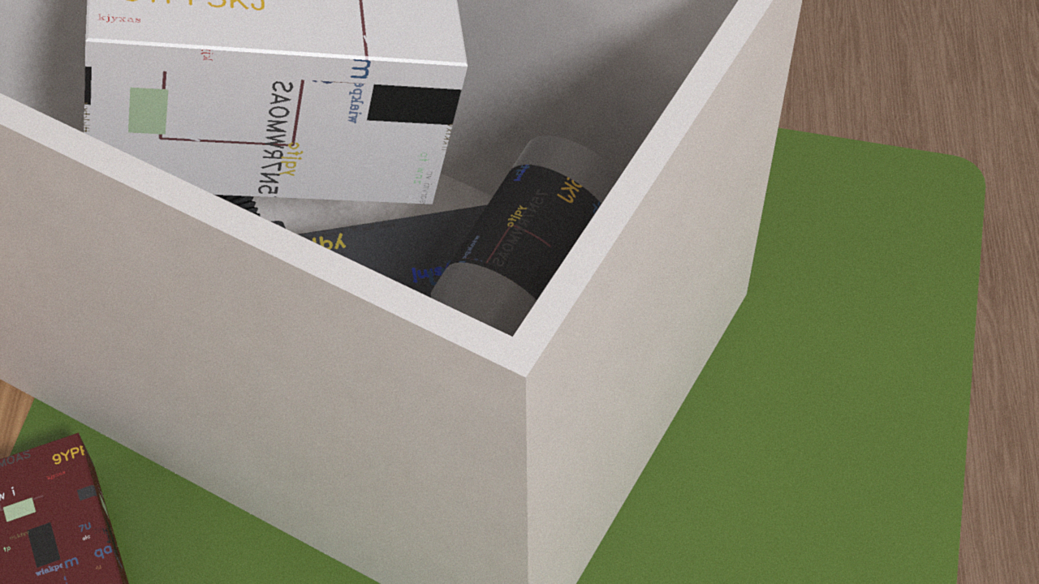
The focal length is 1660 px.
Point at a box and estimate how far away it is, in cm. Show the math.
Pixel: (279, 92)
Endpoints: (84, 95), (457, 102)
Size in pixels = √((457 − 84)² + (102 − 95)²) = 373 px
True size ≈ 13.0 cm
Depth = focal length × true size ÷ size in pixels = 1660 × 13.0 ÷ 373 = 57.9 cm
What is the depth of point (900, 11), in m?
2.070
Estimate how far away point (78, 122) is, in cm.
74.0
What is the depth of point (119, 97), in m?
0.574
